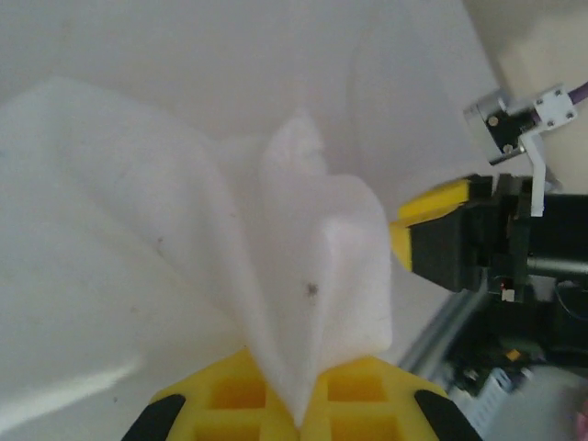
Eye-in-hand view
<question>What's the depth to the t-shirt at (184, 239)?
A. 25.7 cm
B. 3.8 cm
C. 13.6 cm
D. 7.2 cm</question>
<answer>A</answer>
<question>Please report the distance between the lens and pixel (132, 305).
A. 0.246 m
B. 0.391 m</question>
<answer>A</answer>
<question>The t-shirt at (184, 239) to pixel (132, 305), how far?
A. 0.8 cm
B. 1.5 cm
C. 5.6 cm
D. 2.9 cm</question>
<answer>C</answer>
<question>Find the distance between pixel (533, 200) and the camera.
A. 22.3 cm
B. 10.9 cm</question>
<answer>A</answer>
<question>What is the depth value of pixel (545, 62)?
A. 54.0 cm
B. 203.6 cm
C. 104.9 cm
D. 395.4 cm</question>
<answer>A</answer>
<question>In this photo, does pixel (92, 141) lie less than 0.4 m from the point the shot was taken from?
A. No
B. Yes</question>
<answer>B</answer>
